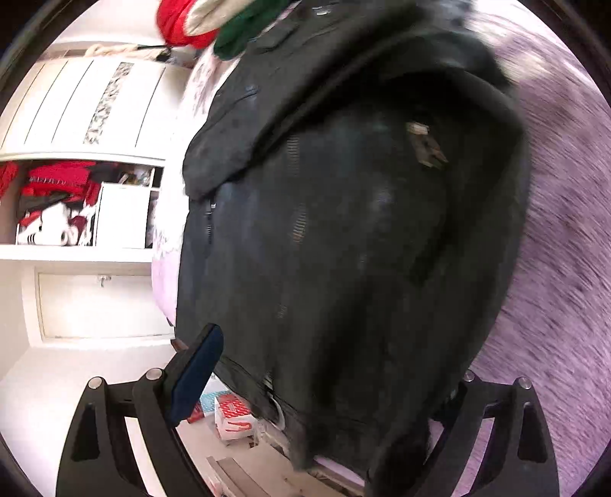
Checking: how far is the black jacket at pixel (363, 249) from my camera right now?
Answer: 14.6 cm
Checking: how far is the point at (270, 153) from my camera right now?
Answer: 19.7 cm
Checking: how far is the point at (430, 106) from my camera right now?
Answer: 11.4 cm
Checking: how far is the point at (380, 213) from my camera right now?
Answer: 13.9 cm
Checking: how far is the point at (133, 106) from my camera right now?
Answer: 102.5 cm
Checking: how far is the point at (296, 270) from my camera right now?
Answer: 17.9 cm
